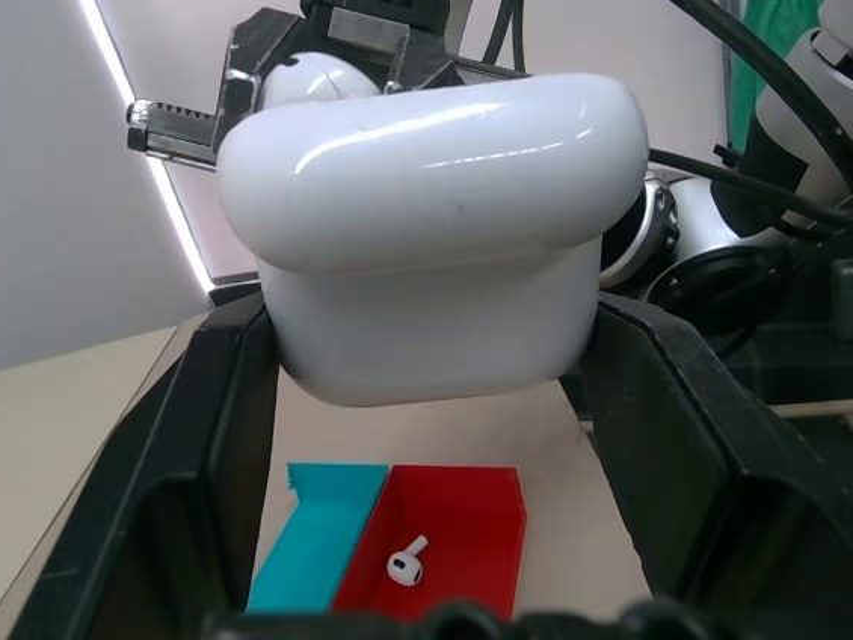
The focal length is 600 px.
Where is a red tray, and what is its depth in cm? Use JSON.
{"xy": [435, 512], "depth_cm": 33.5}
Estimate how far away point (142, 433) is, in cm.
6.4
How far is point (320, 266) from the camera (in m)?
0.075
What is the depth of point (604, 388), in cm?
8.8
